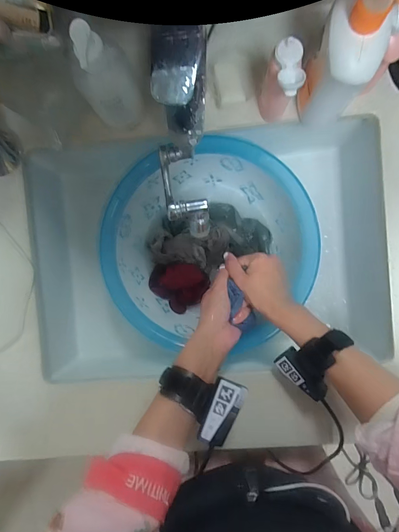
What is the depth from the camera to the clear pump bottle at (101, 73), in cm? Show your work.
Edge pixels: (74, 17), (129, 128)
Actual size across the line of sight ≈ 14.2 cm
Size in pixels = sqrt((129 - 74)^2 + (128 - 17)^2) = 124 px
Focal length ≈ 330 px
Depth = focal length * actual size / size in pixels = 330 * 14.2 / 124 = 37.8 cm
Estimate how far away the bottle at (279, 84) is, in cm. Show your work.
Edge pixels: (298, 38), (268, 122)
Actual size across the line of sight ≈ 10.6 cm
Size in pixels = sqrt((298 - 268)^2 + (122 - 38)^2) = 89 px
Depth = focal length * actual size / size in pixels = 330 * 10.6 / 89 = 39.3 cm
